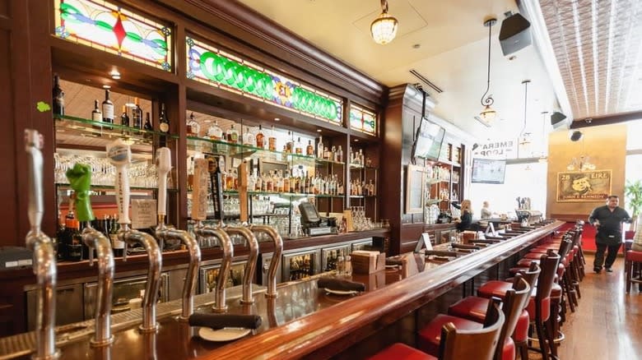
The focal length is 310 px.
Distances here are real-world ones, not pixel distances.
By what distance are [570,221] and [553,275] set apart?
872cm

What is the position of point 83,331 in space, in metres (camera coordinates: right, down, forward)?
(-0.73, 0.47, 0.96)

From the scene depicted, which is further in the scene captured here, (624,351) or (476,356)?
(624,351)

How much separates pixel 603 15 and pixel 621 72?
2.25 m

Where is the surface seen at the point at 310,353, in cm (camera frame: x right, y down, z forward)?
(-3, 55, 98)

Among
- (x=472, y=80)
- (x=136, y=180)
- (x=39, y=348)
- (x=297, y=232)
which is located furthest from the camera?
(x=472, y=80)

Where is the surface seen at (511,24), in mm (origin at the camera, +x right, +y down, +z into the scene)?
(1764, -1444, 2877)

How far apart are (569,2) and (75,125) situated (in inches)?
179

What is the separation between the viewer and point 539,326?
232cm

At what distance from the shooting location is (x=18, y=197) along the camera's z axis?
1.84 m

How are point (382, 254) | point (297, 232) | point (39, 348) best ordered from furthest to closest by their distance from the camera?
point (297, 232)
point (382, 254)
point (39, 348)

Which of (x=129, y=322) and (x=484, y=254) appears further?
(x=484, y=254)

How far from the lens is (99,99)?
2.63 m

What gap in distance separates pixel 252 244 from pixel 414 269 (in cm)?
109

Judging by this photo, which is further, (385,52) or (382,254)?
(385,52)

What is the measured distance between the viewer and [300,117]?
12.6ft

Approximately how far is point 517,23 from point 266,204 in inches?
123

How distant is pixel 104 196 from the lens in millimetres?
2326

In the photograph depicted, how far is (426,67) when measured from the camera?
4.32 m

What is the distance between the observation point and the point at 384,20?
2.36m

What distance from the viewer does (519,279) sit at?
4.74 feet

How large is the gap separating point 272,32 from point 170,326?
9.87 feet

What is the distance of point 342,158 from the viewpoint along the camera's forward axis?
4602 mm
